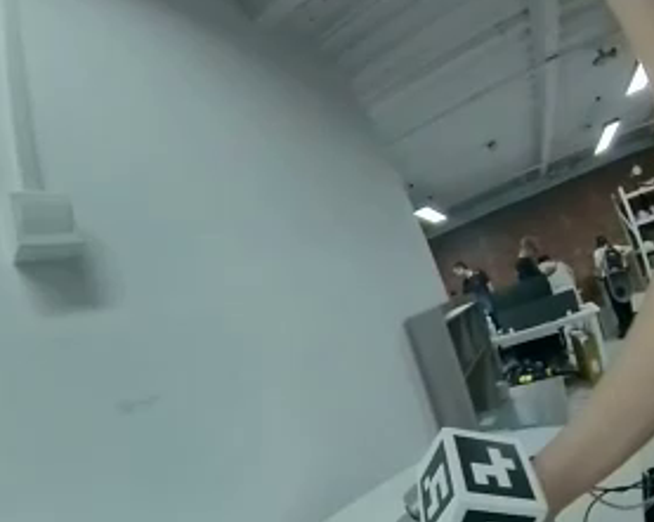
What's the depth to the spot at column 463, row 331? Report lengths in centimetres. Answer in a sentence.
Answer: The distance from the camera to the spot at column 463, row 331 is 145.9 cm.
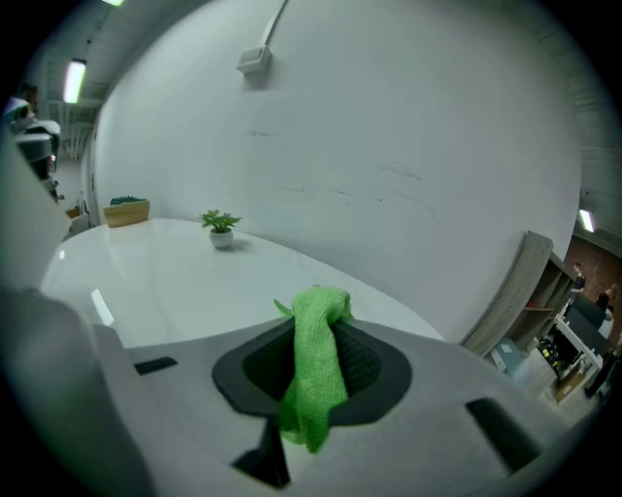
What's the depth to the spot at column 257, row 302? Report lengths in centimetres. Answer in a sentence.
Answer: The distance from the camera to the spot at column 257, row 302 is 21.9 cm.
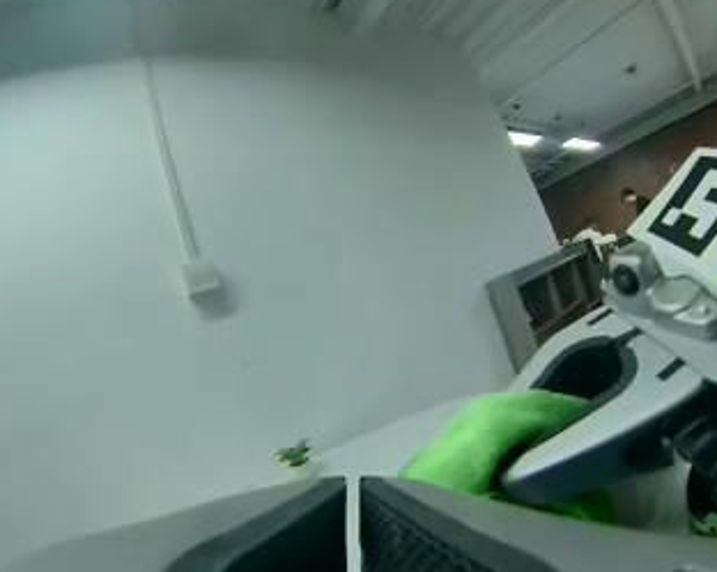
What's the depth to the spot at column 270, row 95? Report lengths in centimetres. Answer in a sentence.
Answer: The distance from the camera to the spot at column 270, row 95 is 119.3 cm.
